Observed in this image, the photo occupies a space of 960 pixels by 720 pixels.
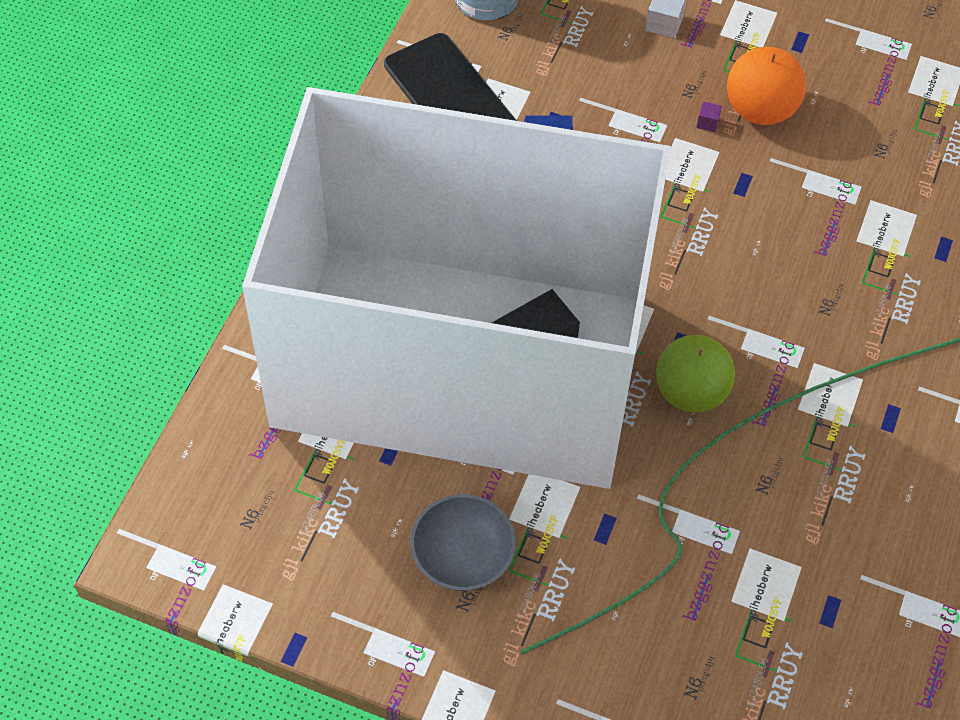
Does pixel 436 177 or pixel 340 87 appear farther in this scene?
pixel 340 87

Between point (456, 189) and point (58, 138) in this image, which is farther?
point (58, 138)

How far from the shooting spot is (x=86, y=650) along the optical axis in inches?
81.01

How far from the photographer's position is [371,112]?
1.357 m

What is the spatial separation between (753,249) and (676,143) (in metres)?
0.141

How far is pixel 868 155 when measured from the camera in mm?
1606

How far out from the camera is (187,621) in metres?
1.345

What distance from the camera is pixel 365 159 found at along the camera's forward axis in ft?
4.635

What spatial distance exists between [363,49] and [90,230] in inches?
20.36

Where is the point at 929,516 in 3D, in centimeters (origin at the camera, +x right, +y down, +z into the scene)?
(38.1, 13.3, 140.5)

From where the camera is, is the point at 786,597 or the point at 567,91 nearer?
the point at 786,597

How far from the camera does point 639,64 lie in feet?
5.452

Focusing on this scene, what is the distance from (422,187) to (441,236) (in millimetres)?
70

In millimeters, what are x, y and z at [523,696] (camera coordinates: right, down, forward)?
(35, 268, 1317)

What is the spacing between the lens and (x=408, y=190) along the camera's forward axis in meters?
1.438

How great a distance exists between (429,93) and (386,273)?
0.701 ft

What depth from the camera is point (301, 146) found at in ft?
4.418
